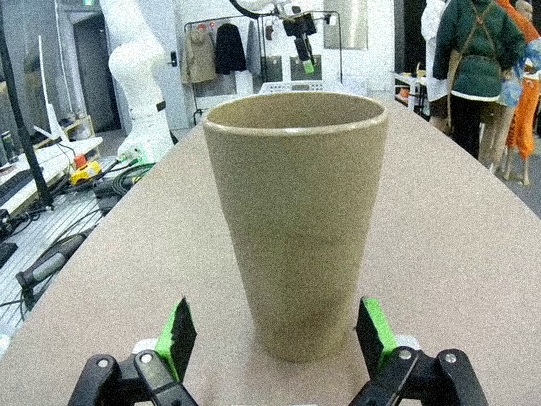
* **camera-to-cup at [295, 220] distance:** 4.8 in
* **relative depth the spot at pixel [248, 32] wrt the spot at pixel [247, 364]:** 125.0 in
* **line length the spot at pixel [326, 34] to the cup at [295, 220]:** 155.0 in
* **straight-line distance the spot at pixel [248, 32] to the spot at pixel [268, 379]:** 156.7 in
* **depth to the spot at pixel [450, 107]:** 62.9 in
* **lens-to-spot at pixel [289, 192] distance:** 4.5 in
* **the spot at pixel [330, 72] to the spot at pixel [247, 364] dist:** 155.3 in
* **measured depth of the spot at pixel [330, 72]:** 140.3 in
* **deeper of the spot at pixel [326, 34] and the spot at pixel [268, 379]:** the spot at pixel [326, 34]
